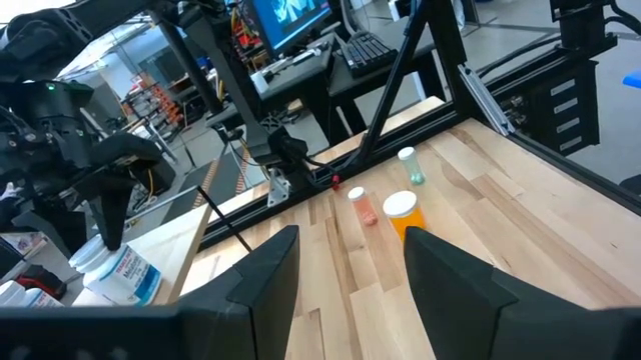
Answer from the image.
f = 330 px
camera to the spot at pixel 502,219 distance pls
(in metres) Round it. around 0.40 m
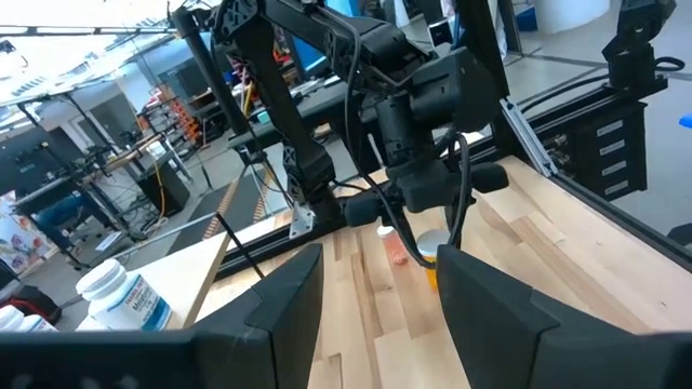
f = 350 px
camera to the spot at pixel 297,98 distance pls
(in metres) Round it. around 1.15 m
